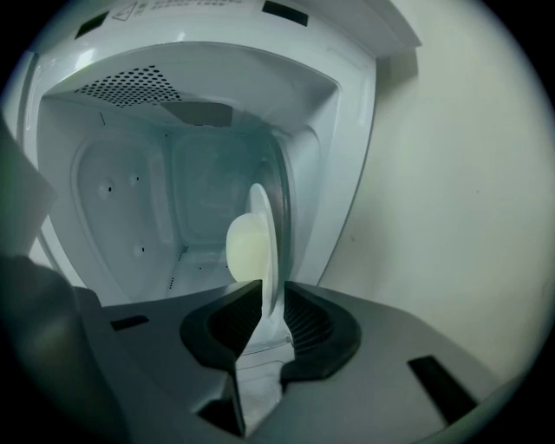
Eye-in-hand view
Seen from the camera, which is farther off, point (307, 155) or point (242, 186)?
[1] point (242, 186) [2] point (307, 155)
1
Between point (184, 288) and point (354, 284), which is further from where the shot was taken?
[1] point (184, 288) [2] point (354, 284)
1
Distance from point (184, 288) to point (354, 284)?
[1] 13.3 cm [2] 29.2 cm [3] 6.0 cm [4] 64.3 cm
2
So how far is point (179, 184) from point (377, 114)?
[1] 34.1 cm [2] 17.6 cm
1
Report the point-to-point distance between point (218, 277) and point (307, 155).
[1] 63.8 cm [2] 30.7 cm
2
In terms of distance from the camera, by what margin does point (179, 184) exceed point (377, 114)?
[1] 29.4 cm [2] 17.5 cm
2
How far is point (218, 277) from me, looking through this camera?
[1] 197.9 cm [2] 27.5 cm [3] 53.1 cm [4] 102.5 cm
2
